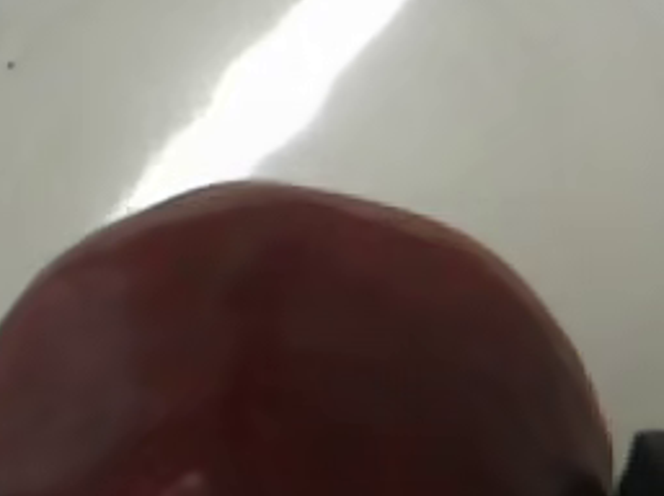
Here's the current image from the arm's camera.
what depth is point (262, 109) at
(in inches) Somewhere near 8.7 inches.
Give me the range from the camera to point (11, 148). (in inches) Maybe 8.9 inches.
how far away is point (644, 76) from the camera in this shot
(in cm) Estimated at 21.4 centimetres.
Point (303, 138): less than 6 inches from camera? no
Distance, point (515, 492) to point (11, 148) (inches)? I get 5.7 inches.
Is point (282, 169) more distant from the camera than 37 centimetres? no
